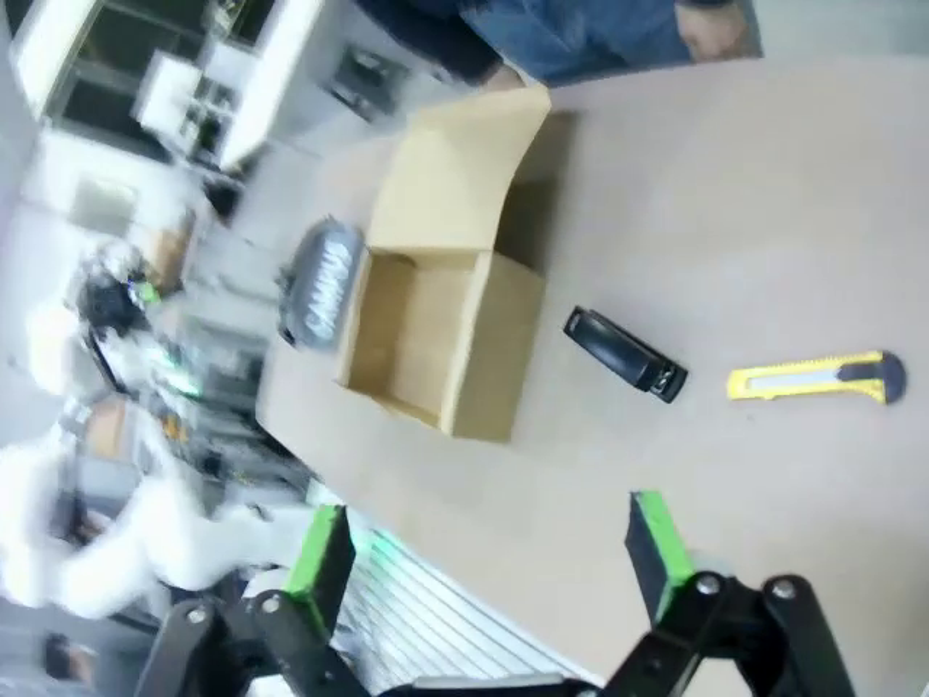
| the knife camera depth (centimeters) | 33 |
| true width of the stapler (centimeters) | 3 |
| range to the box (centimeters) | 67 |
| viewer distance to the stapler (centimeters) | 41 |
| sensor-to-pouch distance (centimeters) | 86 |
